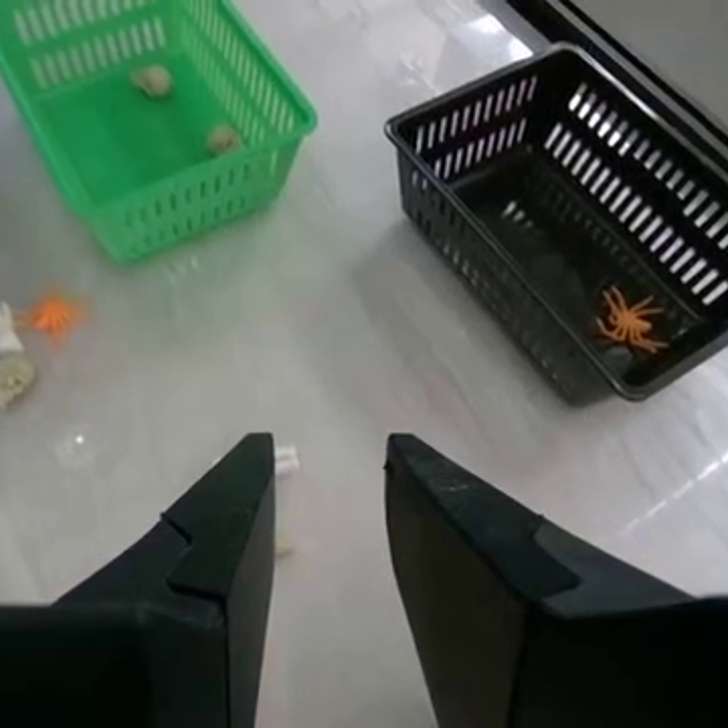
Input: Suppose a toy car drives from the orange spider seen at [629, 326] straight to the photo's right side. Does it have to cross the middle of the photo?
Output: no
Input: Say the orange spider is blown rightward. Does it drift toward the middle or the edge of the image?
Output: the edge
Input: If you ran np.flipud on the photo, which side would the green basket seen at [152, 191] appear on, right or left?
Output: left
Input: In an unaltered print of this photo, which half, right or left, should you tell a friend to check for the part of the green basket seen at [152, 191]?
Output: left
